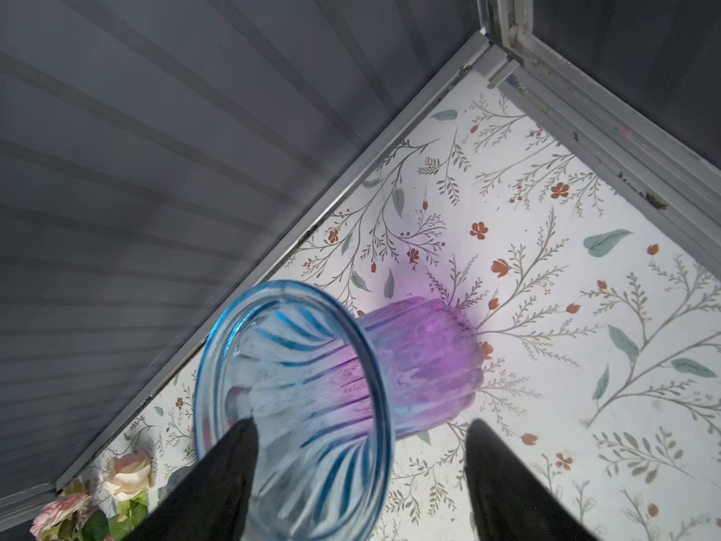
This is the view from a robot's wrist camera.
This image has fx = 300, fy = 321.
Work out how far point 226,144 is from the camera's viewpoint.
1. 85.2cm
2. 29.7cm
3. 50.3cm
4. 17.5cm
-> 2
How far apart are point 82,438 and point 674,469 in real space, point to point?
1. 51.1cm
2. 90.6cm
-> 2
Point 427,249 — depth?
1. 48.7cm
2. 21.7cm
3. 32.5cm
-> 3
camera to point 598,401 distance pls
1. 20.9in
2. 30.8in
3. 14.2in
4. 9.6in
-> 4
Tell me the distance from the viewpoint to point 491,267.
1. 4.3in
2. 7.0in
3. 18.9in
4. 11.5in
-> 4
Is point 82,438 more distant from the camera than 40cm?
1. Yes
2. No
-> 1
